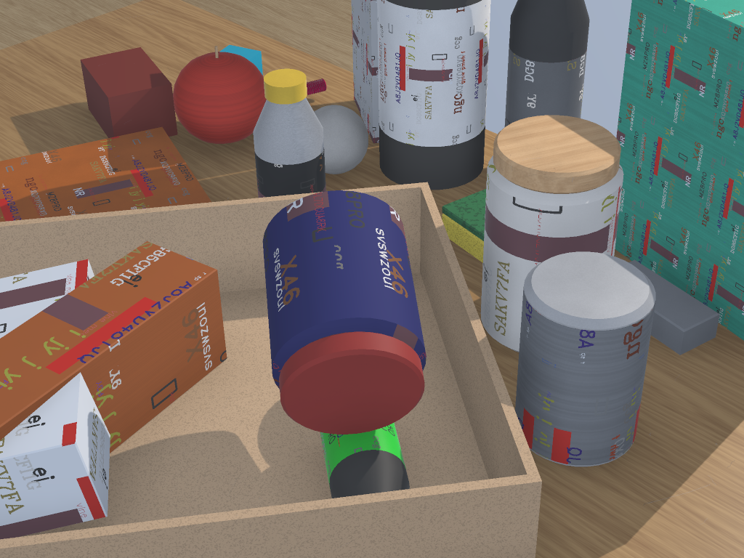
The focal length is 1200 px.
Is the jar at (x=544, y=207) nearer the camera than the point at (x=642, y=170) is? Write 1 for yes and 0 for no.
1
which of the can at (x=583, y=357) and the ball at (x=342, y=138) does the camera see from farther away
ball
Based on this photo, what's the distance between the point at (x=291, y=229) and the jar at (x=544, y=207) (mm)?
160
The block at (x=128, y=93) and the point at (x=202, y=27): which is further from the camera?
point at (x=202, y=27)
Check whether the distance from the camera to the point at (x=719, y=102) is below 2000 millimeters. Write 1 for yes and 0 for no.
1
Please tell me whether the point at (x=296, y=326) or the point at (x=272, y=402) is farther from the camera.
point at (x=272, y=402)
